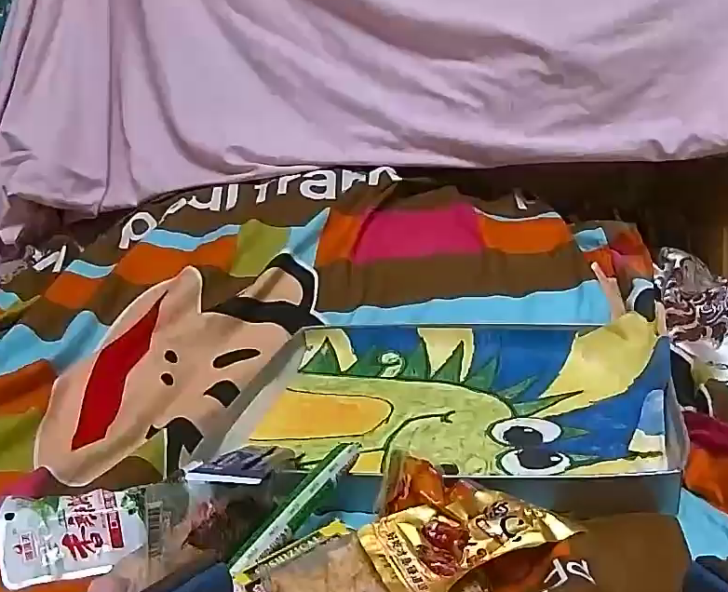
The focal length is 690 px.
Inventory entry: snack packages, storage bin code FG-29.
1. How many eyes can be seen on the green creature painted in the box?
Two eyes can be seen on it.
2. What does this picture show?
Several snack packages and a shallow box with a painted green cartoon creature lie on a colorful striped cloth with a cartoon face, with a pink cloth hanging behind them.
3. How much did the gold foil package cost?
Can't tell from the photo.
4. Depth reading at the spot at 140,473 (cm)? Just the number.
50.7
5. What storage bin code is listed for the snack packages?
The listed storage bin code is FG-29.
6. Less than 60 centimeters from the camera: is that where the spot at 573,467 is? Return a boolean.
True
7. Range to the gold foil pouch at pixel 450,541 (cm)? Just the number.
34.3
